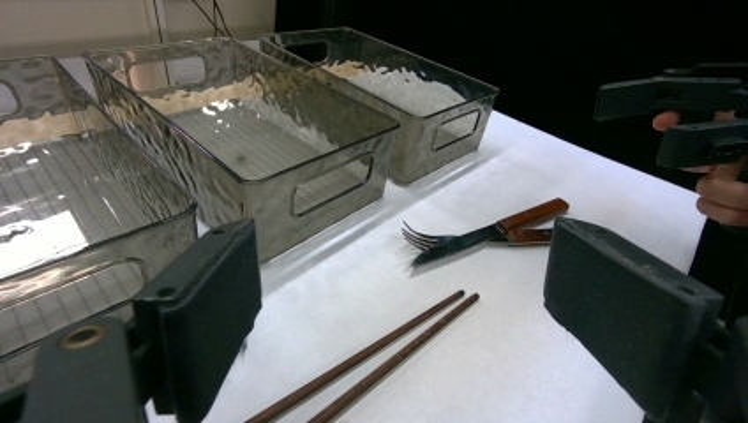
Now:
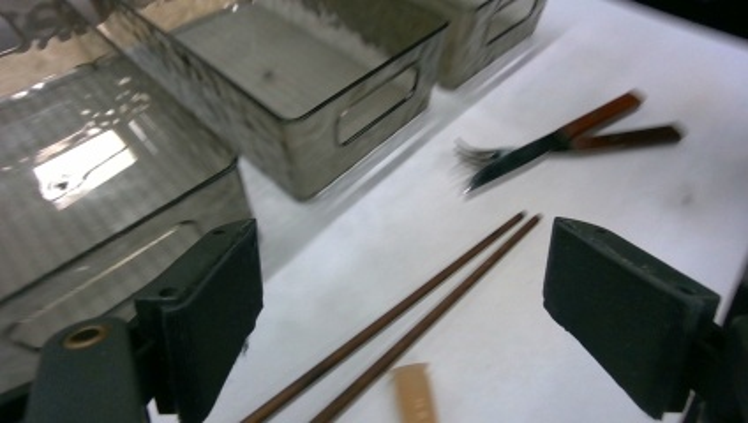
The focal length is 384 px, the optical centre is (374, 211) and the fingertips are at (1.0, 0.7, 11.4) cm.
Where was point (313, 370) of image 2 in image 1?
out of view
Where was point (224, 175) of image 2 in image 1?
[180, 218]
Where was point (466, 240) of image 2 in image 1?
[408, 312]
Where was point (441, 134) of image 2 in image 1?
[392, 220]
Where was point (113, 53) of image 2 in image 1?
[102, 128]
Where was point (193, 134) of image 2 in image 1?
[157, 189]
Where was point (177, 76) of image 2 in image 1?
[156, 147]
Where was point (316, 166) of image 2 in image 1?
[271, 232]
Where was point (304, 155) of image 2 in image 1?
[260, 220]
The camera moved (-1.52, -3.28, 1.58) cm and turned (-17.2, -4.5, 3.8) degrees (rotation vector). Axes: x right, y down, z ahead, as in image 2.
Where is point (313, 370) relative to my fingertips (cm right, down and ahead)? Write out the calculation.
Same point in image 1: out of view, so can't triangulate
Depth ≈ 20.7 cm
Right of the camera = (x - centre x) × depth / focal length = (313 - 374) × 20.7 / 384 = -3.3 cm
Down from the camera = (y - centre y) × depth / focal length = (370 - 211) × 20.7 / 384 = 8.6 cm
From the fingertips = (right, down, depth) - fingertips = (-3.3, 8.6, 20.7) - (1.0, 0.7, 11.4) = (-4.3, 7.9, 9.3) cm
Would the fingertips close on that exact spot? no
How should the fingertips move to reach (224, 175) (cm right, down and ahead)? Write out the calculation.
Same point in image 1: (180, 218)
Lens distortion: small
Corrected for the turn = (180, 218) rotated by (17.2, 4.5, -3.8) degrees = (208, 114)
Disparity in y = 114 - 175 = -61 px
Pixels from centre = 114 - 211 = -97 px
Depth = (focal length × move down - pixels from centre × move ahead) / disparity = (384 × (-3.28) - (-97) × 1.58) / (-61) = (-1259.52 - (-153.26)) / (-61) = -1106.26 / (-61) = 18.1 cm
Right of the camera = (x - centre x) × depth / focal length = (224 - 374) × 18.1 / 384 = -7.1 cm
Down from the camera = (y - centre y) × depth / focal length = (175 - 211) × 18.1 / 384 = -1.7 cm
From the fingertips = (right, down, depth) - fingertips = (-7.1, -1.7, 18.1) - (1.0, 0.7, 11.4) = (-8.1, -2.4, 6.7) cm
Would the fingertips close on that exact spot? no
